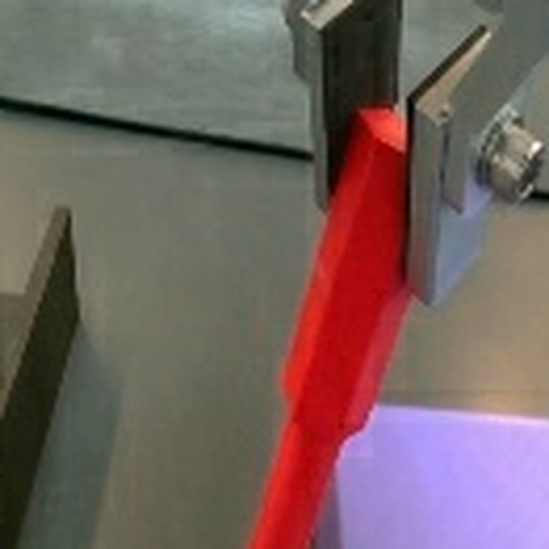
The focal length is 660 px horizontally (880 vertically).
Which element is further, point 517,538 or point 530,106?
point 530,106

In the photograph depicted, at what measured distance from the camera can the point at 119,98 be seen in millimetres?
461

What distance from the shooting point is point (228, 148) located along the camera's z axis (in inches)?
18.38

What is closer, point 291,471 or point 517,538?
point 291,471

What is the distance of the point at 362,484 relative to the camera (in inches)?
8.96

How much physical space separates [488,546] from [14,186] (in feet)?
1.041

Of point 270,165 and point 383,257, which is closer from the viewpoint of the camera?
point 383,257

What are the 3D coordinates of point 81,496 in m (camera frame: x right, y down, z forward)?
(-0.080, 0.070, 0.280)

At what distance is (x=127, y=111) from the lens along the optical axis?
46.1 cm

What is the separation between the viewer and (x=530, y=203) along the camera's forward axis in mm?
475

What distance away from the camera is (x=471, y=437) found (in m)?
0.247

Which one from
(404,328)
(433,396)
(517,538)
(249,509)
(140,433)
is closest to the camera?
(517,538)

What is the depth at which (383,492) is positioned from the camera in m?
0.226

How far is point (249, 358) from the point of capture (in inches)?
13.42

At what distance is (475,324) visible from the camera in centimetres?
37.8

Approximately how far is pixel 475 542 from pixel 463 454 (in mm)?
31

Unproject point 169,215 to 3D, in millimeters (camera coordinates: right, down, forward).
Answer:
(-62, -26, 411)

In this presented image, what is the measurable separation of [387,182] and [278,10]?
0.364m

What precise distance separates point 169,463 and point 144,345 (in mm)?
60

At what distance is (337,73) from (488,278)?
1.000 ft

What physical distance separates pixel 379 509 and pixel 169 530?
97mm

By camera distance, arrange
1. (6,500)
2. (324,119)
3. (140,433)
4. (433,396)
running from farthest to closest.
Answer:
(433,396)
(140,433)
(6,500)
(324,119)

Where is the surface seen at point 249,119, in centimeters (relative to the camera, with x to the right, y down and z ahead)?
(-1.6, -7.9, 46.5)
